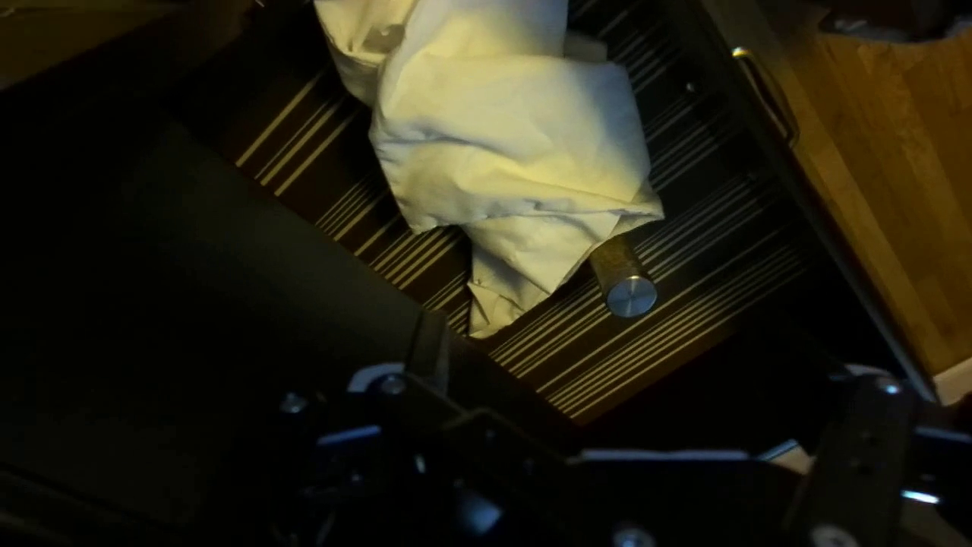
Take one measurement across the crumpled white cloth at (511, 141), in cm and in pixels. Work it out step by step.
Physical size ≈ 20.2 cm
Endpoints: (392, 195), (631, 89)
Apparent size = √((631 - 392)² + (195 - 89)²) = 261 px
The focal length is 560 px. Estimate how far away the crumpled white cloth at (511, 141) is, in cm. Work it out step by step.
Depth = focal length × physical size / apparent size = 560 × 20.2 / 261 = 43.3 cm
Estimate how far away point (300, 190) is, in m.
0.497
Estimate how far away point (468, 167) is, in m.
0.408
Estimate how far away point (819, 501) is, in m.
0.075
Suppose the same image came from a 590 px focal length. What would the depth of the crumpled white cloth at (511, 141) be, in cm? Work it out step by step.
Depth = focal length × physical size / apparent size = 590 × 20.2 / 261 = 45.7 cm
